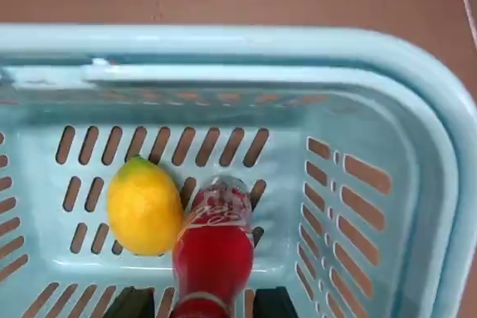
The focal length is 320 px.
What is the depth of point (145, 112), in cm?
28.1
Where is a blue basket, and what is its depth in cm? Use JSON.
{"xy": [206, 41], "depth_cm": 10.1}
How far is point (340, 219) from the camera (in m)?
0.204
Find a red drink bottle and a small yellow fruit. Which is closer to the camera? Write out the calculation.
Red drink bottle: pixel (209, 268), depth ≈ 16.8 cm
Small yellow fruit: pixel (144, 207), depth ≈ 25.2 cm
Depths: 16.8 < 25.2
Closer to the camera: red drink bottle
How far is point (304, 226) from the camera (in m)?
0.278
